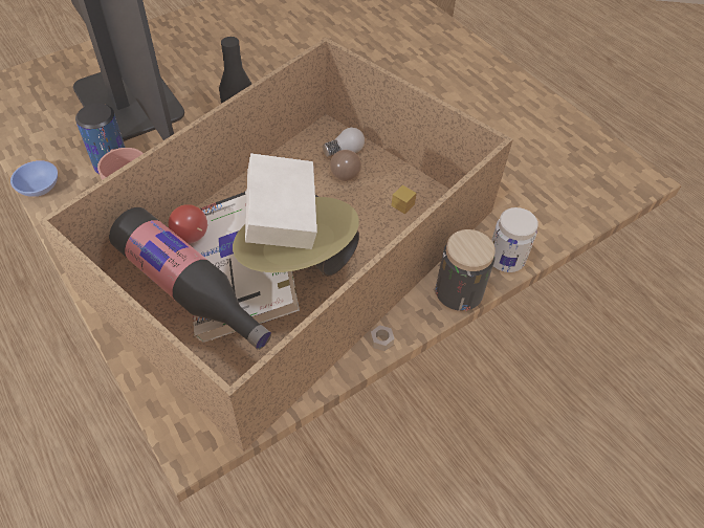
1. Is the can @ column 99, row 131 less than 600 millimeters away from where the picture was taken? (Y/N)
N
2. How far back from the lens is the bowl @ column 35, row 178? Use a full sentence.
Measured from the camera, the bowl @ column 35, row 178 is 1210 millimeters away.
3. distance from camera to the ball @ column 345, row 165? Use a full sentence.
The ball @ column 345, row 165 lies at roughly 1188 millimeters from the camera.
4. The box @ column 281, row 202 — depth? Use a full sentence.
The depth of the box @ column 281, row 202 is 971 millimeters.
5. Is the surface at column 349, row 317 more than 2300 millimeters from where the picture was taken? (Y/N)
N
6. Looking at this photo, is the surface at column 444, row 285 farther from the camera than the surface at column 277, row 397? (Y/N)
Y
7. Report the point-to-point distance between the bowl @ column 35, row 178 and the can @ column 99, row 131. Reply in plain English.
Straight-line distance, the bowl @ column 35, row 178 to the can @ column 99, row 131: 178 millimeters.
